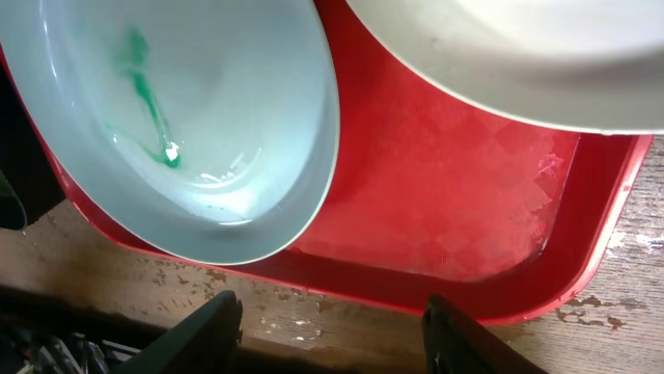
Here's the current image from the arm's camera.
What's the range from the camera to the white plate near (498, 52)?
12.0 cm
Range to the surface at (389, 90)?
14.1 cm
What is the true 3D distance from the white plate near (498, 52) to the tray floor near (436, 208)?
7.0 cm
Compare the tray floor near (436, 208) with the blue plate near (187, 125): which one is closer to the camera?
The tray floor
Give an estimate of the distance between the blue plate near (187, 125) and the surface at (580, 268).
19.6 cm
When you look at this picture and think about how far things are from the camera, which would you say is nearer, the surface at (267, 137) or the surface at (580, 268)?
The surface at (580, 268)
